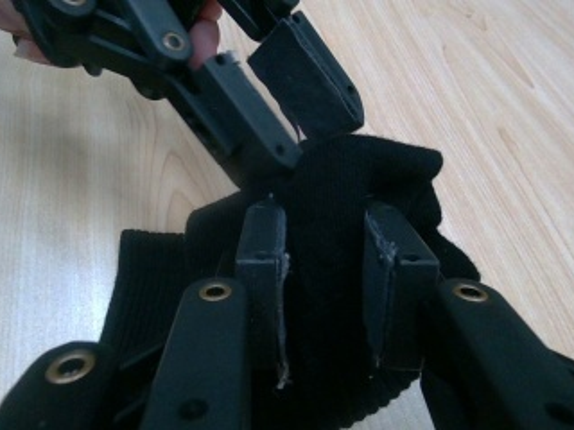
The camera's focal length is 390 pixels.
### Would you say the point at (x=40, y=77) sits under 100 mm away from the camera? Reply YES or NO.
NO

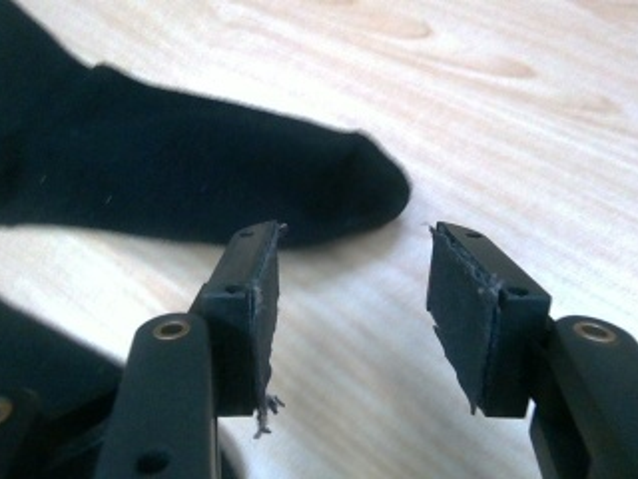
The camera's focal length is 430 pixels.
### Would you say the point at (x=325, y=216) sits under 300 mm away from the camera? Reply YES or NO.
YES

